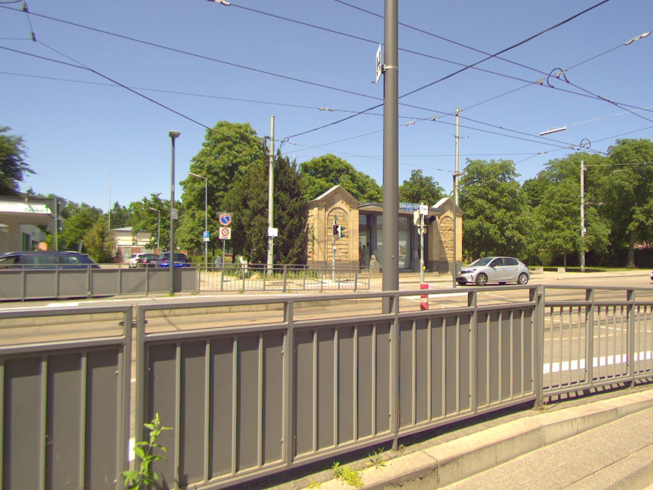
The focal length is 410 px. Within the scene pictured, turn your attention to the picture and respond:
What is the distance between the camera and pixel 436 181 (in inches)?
1601

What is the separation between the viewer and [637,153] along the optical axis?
4300 cm

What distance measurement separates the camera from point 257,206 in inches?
930

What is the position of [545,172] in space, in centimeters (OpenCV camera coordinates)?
(2788, -878, 5094)

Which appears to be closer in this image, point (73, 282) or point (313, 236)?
point (73, 282)

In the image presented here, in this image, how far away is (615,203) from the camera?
44390mm

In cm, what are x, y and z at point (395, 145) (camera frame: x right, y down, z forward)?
(46, -64, 273)

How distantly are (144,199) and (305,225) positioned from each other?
41118 mm

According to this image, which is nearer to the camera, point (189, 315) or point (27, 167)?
point (189, 315)

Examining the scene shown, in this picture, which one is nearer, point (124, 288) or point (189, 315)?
point (189, 315)

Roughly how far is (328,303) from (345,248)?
13.3m

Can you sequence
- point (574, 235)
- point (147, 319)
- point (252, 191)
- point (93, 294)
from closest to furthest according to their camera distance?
1. point (147, 319)
2. point (93, 294)
3. point (252, 191)
4. point (574, 235)

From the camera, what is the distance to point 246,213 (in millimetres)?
23393

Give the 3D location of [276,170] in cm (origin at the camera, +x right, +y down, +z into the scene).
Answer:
(-292, -424, 2437)

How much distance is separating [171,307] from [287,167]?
15733 millimetres

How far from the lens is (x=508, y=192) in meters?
33.7

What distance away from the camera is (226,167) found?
37259 mm

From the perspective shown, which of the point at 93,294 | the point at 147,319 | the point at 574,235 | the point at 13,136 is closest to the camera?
the point at 147,319

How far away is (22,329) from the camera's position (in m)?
8.05

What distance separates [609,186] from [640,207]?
176 inches

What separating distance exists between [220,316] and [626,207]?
4971cm

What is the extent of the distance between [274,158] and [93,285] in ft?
48.6

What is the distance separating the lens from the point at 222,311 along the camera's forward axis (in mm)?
10306
